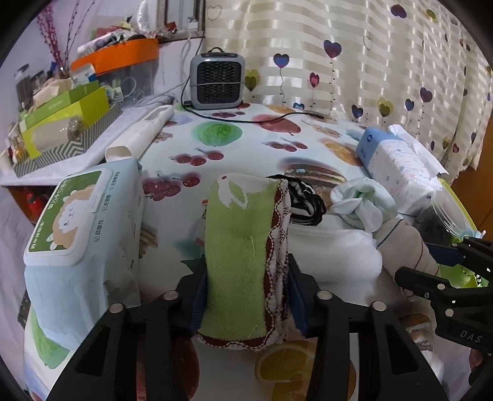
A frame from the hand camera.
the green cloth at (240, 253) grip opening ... 0.04 m
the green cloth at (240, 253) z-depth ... 0.10 m
